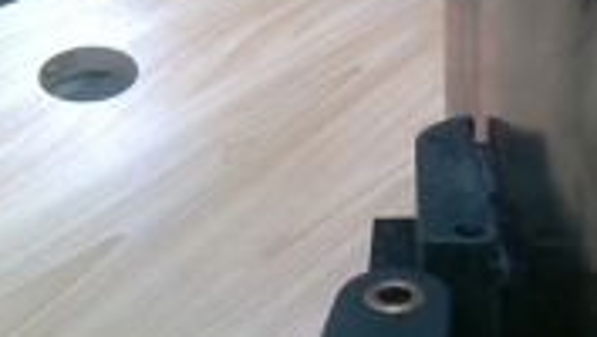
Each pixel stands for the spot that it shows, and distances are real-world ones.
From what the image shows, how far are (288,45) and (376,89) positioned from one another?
6.3 cm

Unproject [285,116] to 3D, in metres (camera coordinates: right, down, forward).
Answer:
(-0.006, -0.028, 0.397)

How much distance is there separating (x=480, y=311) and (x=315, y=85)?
13.42 inches

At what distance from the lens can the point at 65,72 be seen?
0.413 metres

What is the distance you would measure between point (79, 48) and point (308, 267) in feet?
0.650

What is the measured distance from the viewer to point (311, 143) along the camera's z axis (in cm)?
38.3

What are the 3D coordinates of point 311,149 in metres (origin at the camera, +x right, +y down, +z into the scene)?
(0.008, -0.010, 0.379)

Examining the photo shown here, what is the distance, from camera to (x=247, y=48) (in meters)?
0.440

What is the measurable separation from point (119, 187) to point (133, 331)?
0.080 m

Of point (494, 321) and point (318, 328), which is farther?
point (318, 328)

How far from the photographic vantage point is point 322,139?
385 mm

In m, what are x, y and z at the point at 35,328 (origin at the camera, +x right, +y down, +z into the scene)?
(-0.098, 0.060, 0.298)

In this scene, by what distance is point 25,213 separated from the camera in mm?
339

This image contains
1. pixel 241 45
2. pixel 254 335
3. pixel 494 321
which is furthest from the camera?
pixel 241 45

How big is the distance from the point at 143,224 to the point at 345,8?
0.709 feet

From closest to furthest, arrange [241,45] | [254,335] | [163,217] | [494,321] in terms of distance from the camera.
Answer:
[494,321] < [254,335] < [163,217] < [241,45]

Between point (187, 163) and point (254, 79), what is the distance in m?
0.076

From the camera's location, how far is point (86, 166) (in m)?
0.363

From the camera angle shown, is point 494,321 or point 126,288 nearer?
point 494,321

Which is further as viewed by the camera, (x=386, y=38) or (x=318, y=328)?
(x=386, y=38)

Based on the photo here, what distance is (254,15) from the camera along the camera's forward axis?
0.467m

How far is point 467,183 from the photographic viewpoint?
0.317 ft

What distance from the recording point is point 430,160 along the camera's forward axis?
10.7 cm
